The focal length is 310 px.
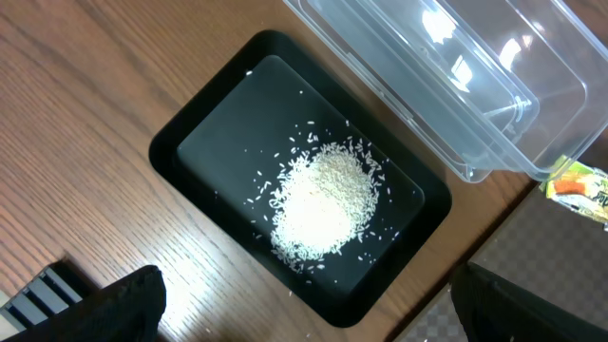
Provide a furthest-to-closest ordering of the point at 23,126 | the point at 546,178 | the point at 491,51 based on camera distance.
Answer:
1. the point at 491,51
2. the point at 23,126
3. the point at 546,178

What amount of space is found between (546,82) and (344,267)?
0.303m

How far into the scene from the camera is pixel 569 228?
37.5 cm

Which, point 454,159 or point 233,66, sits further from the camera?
point 454,159

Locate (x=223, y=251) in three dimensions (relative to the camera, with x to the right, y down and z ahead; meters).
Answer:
(-0.090, 0.087, 0.336)

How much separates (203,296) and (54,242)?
0.166 metres

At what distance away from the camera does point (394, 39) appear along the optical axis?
26.7 cm

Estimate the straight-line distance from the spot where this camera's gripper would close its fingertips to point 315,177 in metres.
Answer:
0.255

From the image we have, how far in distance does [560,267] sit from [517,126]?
180mm

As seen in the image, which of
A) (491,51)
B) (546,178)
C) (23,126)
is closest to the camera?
(546,178)

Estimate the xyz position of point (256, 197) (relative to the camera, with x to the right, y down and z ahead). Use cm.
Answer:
(-5.4, 2.8, 34.1)

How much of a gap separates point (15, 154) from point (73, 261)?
12.9 cm

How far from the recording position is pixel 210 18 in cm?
34.7

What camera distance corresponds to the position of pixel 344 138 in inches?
13.92

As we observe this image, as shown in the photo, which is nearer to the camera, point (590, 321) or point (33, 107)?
point (33, 107)

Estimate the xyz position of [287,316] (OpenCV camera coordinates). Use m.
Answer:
(-0.021, 0.160, 0.340)

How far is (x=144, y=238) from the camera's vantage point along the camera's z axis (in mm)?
330

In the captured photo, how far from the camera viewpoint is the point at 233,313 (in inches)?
13.17

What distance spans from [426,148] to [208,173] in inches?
9.88

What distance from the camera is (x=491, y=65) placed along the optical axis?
0.370 metres

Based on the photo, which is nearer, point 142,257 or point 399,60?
point 399,60

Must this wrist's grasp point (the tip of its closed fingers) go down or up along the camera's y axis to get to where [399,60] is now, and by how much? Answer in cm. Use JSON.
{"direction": "up", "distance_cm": 14.0}

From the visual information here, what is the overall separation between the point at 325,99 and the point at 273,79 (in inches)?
2.49

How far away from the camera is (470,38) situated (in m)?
0.369

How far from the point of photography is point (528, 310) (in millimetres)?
65

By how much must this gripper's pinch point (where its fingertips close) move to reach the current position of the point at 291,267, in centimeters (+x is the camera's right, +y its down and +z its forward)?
(-1.6, 7.2, 24.6)

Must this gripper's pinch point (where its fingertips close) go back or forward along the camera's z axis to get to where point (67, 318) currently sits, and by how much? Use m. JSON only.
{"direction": "back", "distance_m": 0.034}
